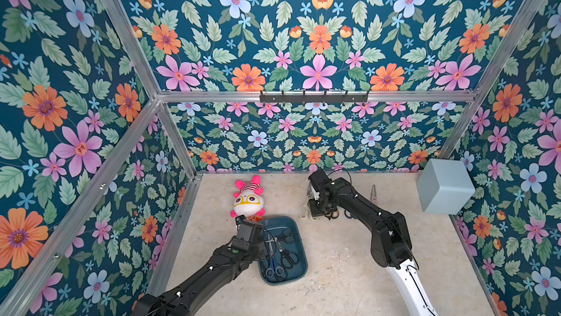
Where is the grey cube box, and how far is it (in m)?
(444, 186), 0.967 m
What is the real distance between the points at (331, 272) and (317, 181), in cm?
33.0
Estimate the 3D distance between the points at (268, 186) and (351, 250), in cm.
47.2
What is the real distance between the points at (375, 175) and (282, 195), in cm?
46.9
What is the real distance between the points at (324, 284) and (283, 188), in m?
0.474
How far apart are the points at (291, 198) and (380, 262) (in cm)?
54.1
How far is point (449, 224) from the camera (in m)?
1.055
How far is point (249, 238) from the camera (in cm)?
68.8
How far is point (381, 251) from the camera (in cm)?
65.2
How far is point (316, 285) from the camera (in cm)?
89.0
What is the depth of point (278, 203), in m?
1.125
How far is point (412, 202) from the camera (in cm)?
112.2
